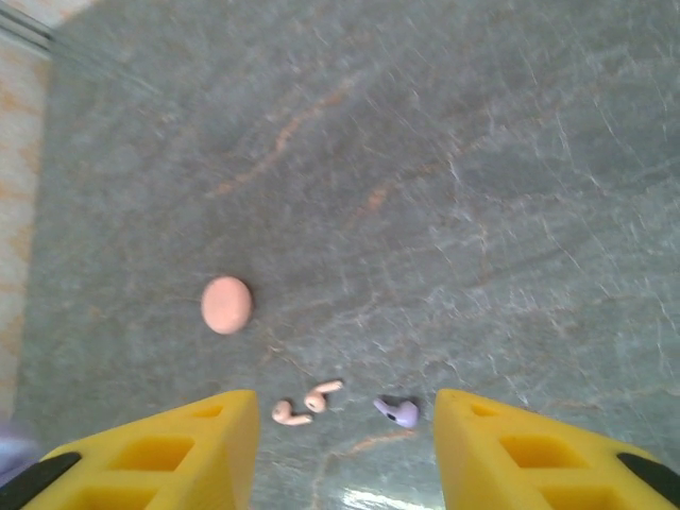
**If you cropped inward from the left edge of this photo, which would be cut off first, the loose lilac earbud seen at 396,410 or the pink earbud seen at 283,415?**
the pink earbud

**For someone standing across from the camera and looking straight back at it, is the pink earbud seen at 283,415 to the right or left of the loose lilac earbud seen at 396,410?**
right

